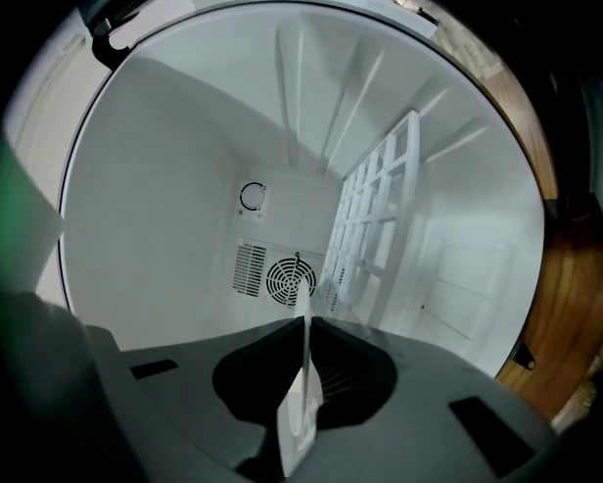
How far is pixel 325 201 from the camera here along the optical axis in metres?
0.264

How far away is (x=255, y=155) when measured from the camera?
21.3 cm

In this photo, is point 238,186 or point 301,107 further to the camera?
point 238,186

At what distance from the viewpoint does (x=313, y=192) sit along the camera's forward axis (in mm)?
262

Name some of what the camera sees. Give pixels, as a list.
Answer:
- wire shelf (379, 225)

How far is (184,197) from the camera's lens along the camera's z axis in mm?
149

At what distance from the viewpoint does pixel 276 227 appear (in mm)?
262

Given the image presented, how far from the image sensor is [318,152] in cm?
18.0

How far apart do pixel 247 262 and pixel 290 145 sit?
0.204 meters

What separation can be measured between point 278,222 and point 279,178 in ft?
0.265

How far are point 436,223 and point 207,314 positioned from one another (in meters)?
0.511

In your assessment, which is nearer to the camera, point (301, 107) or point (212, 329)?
point (301, 107)

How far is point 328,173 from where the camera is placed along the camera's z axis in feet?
0.777

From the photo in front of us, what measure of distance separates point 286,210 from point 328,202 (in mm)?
78

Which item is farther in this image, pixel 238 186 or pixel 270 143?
pixel 238 186

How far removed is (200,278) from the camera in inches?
8.43

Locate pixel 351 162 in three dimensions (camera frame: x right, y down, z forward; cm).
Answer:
(6.9, -11.0, 18.3)

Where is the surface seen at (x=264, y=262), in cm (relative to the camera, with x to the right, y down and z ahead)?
(-6.7, 3.7, 26.4)
